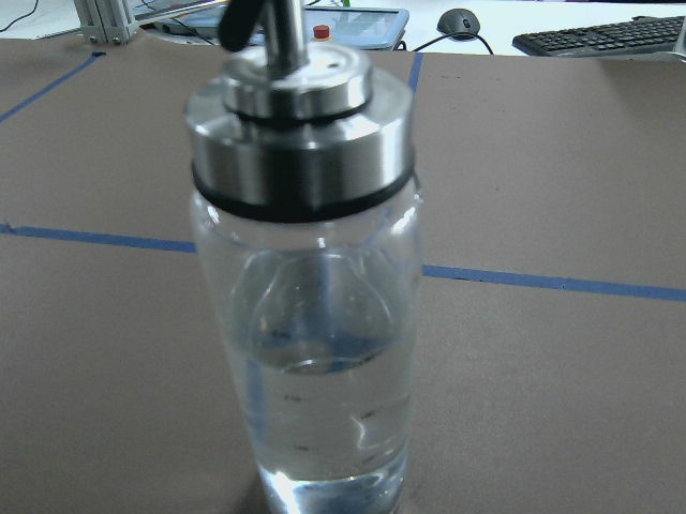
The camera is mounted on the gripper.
The range offset of the spot at (416, 170) beyond the spot at (382, 417) is 24 cm.
In the comparison between the spot at (30, 121) and the spot at (612, 229), the closer to the camera is the spot at (612, 229).
In this image, the depth of the spot at (178, 120) is roughly 48 cm.
distance from the spot at (382, 417) to the spot at (455, 85) is roughly 46 cm
The spot at (168, 93) lies at roughly 53 cm from the camera.
As the crow flies, the spot at (416, 170) to the spot at (30, 121) is 38 cm.
Looking through the camera, the spot at (455, 85) is about 53 cm away.
